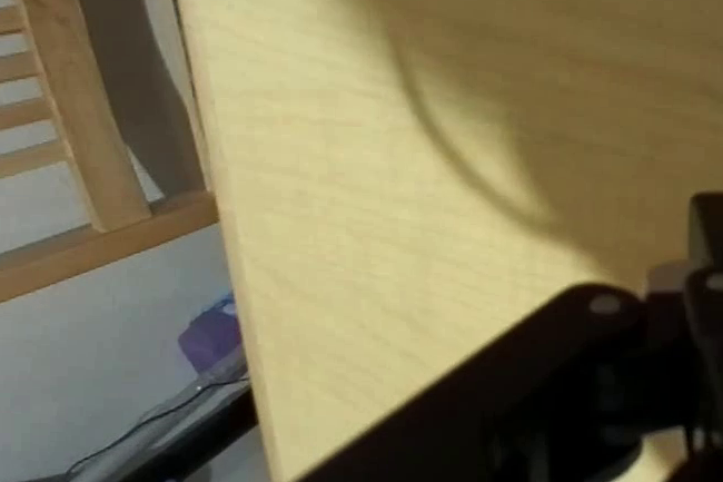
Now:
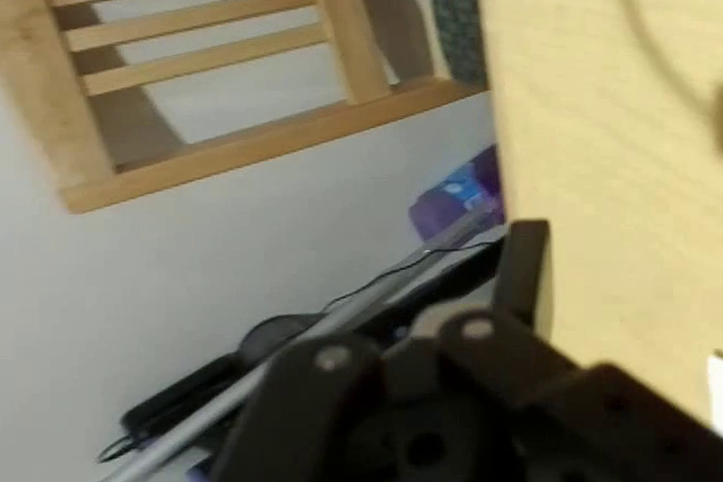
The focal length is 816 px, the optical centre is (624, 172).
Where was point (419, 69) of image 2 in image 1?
[188, 183]
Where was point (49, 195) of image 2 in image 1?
out of view
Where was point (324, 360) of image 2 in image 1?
on the gripper
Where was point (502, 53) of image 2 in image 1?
[238, 237]
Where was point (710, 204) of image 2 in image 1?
hidden
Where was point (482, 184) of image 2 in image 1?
hidden
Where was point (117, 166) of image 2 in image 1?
out of view
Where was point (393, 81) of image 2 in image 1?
[153, 198]
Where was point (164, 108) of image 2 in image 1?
out of view
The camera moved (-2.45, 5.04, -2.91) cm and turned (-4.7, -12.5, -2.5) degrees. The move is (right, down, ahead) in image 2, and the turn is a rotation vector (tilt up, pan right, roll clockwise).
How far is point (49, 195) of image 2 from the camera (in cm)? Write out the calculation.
Match in image 1: out of view, so can't triangulate
Depth ≈ 86.0 cm
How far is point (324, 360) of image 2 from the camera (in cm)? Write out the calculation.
Match in image 1: it moves with the camera, so can't triangulate
Depth ≈ 10.6 cm
